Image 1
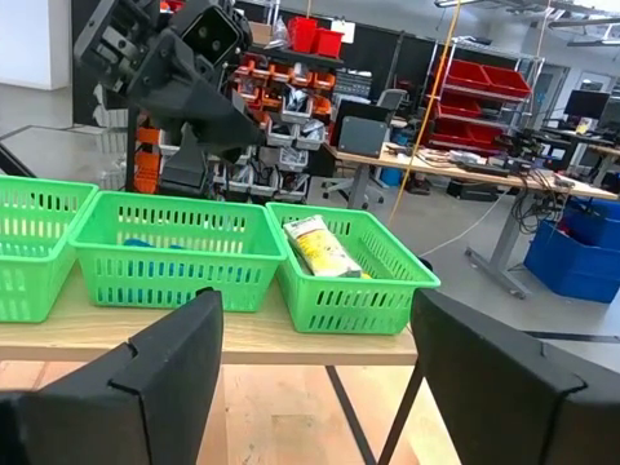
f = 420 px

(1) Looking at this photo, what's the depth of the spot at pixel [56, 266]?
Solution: roughly 25.6 cm
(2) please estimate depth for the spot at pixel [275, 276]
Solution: roughly 38.6 cm
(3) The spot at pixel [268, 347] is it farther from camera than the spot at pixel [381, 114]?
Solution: no
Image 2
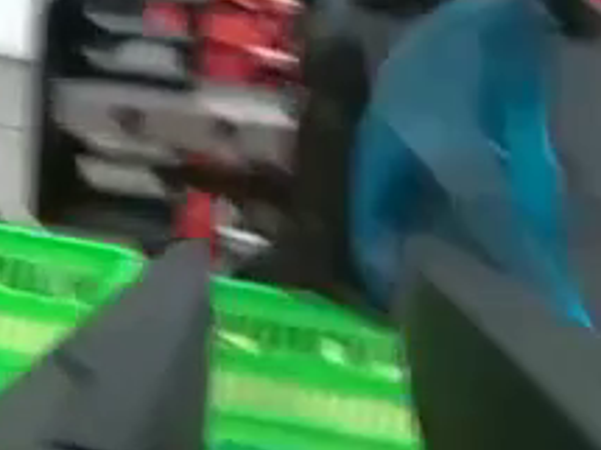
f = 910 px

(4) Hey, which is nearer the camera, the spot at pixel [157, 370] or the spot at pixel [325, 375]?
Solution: the spot at pixel [157, 370]
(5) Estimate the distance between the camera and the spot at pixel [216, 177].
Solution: roughly 19.7 cm
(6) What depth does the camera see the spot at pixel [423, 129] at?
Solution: roughly 15.7 cm
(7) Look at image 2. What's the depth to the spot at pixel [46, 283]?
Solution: roughly 38.3 cm
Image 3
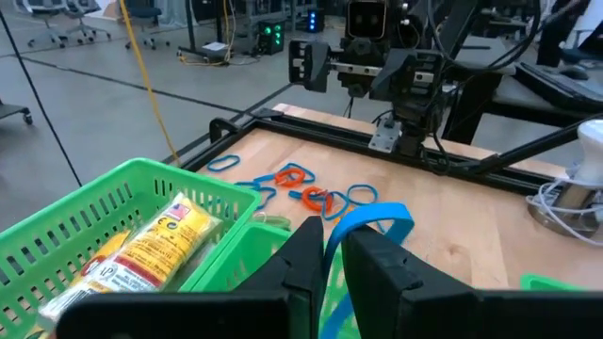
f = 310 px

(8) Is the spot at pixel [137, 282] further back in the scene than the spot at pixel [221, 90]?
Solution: no
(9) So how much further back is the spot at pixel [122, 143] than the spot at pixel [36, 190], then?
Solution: roughly 51.6 cm
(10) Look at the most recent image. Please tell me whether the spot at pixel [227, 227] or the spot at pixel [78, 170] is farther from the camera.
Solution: the spot at pixel [78, 170]
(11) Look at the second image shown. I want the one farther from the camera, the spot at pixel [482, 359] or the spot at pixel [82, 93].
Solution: the spot at pixel [82, 93]
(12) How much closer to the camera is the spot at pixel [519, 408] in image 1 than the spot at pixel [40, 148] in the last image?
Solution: 209.0 cm
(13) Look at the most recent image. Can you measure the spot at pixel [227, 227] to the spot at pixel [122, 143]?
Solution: roughly 247.7 cm
